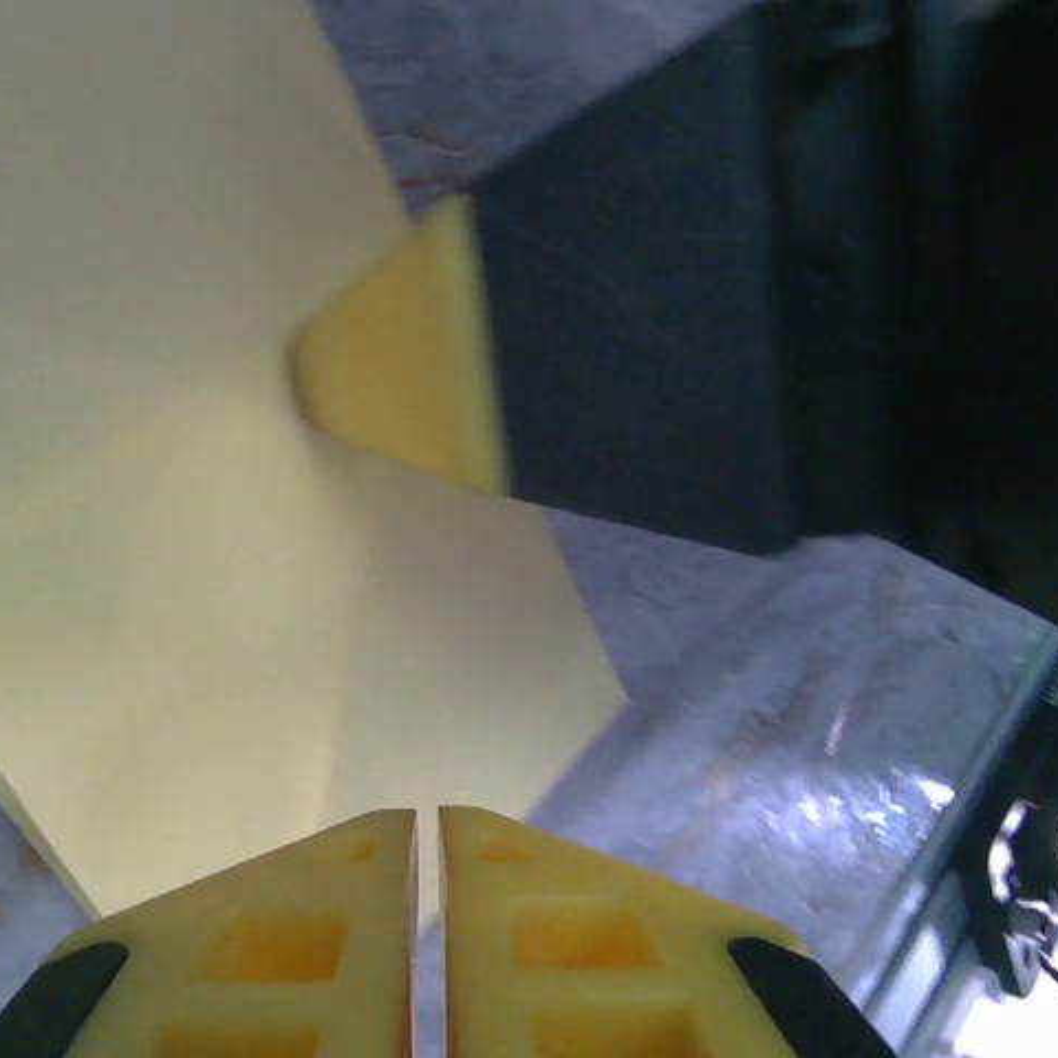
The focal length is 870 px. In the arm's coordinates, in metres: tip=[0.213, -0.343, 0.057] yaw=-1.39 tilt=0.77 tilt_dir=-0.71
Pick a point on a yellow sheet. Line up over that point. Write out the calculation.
Yellow sheet: pixel (20, 241)
Spot straight below the gripper: (250, 770)
Offset right in the picture ≈ -0.033 m
Offset up in the picture ≈ 0.071 m
Picture right, in the arm's axes = (cos(yaw), sin(yaw)) = (cos(-1.39), sin(-1.39)) = (0.180, -0.984)
Picture up, in the arm's axes = (-sin(yaw), cos(yaw)) = (0.984, 0.180)
Move = offset right * picture right + offset up * picture up = -0.033 * (0.180, -0.984) + 0.071 * (0.984, 0.180) = (0.064, 0.045) m
New position = tip + move = (0.213, -0.343) + (0.064, 0.045) = (0.277, -0.298) m
Length of the move = sqrt(0.064^2 + 0.045^2) = 0.078 m
Lined up before the move (within 0.02 m)? 0.078 >= 0.02, so no
